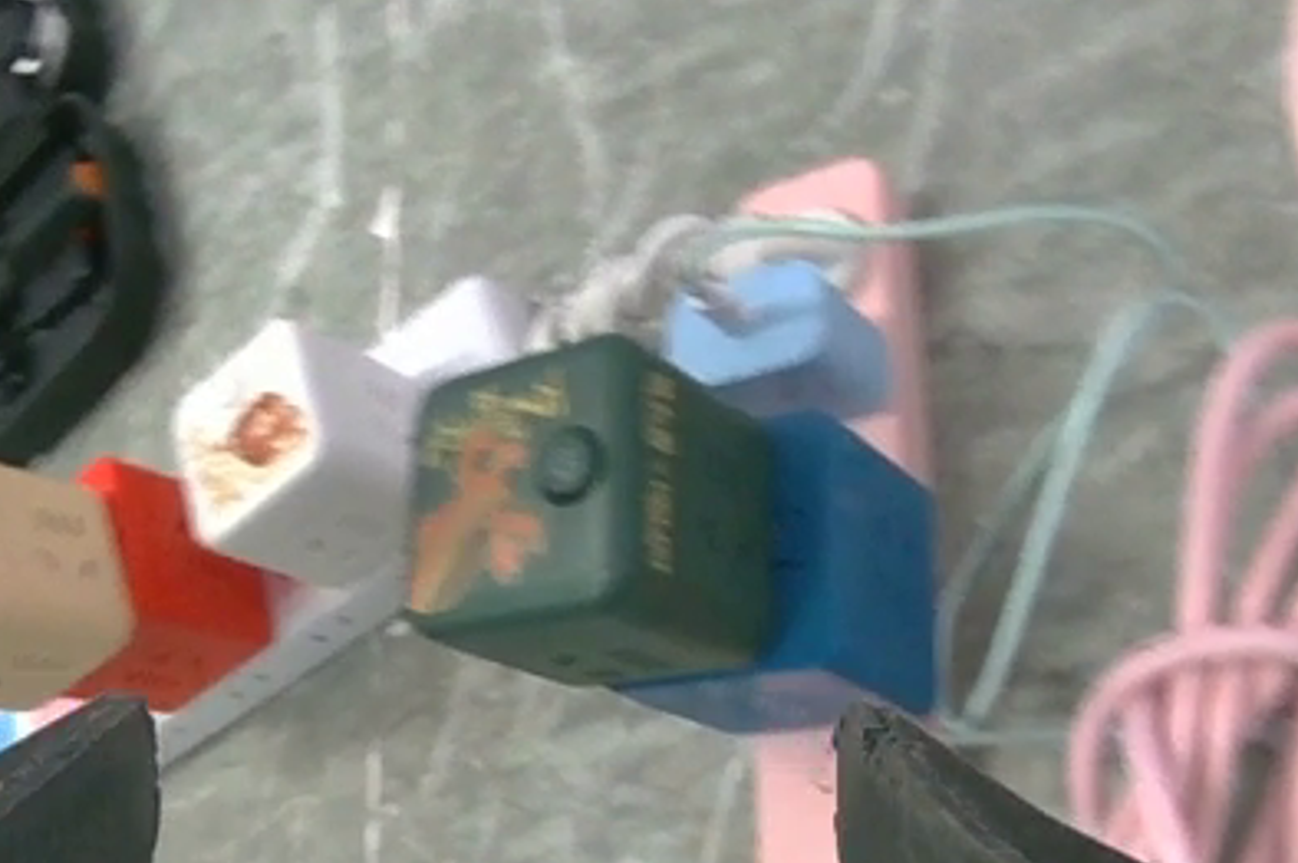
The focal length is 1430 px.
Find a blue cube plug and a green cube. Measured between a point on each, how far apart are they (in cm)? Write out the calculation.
Blue cube plug: pixel (802, 360), depth ≈ 34.1 cm
Green cube: pixel (591, 472), depth ≈ 26.7 cm
Offset across the image ≈ 6.1 cm
Depth offset = 34.1 - 26.7 = 7.4 cm
Straight-line distance = √(offset across the image² + depth offset²) = √(6.1² + 7.4²) = 9.6 cm
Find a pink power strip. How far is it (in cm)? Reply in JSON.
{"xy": [841, 192], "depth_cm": 39.7}
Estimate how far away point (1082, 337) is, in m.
0.371
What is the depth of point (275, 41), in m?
0.619
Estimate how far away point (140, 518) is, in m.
0.450
